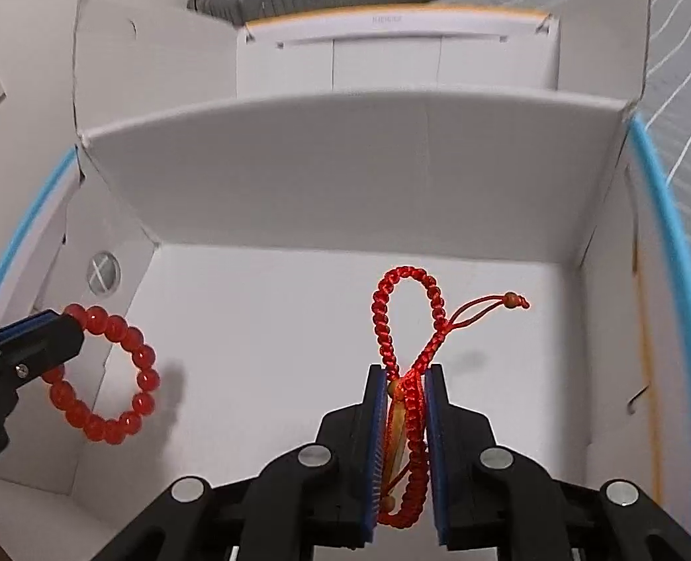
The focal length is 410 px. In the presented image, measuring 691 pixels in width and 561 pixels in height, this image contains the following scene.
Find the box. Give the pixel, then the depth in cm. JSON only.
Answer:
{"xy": [359, 178], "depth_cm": 21.3}

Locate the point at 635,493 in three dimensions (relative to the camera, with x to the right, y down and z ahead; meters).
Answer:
(0.051, 0.040, 0.053)

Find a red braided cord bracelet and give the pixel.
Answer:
(408, 324)

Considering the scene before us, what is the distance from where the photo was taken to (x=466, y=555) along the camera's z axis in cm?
15.6

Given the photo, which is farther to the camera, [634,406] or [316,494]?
[634,406]

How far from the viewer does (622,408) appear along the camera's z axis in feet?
0.427

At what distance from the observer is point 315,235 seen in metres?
0.265

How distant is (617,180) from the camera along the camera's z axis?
0.497 ft

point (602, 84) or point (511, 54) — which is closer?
point (602, 84)

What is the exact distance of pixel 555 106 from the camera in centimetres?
14.5

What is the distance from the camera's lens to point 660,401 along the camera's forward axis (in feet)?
0.314

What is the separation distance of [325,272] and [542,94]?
0.171 meters

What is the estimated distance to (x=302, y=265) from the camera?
27.5cm

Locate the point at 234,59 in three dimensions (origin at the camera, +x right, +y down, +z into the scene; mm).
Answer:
(-134, -247, 403)

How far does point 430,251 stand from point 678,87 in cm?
46.6

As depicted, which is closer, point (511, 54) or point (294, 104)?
point (294, 104)

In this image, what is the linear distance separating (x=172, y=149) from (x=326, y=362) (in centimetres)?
15.7

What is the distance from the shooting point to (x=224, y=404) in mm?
233

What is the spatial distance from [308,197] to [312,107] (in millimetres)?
64
